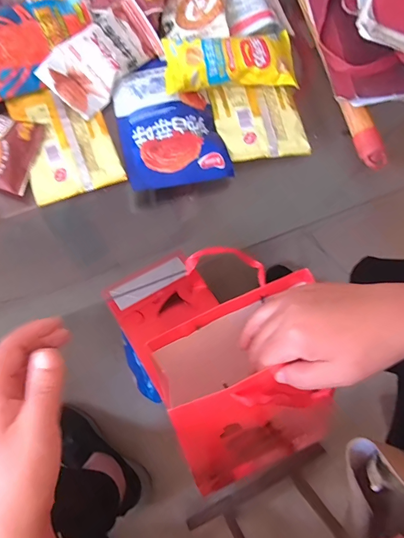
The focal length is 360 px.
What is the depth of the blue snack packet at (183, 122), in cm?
42.6
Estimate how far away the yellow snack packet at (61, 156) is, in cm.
42.2
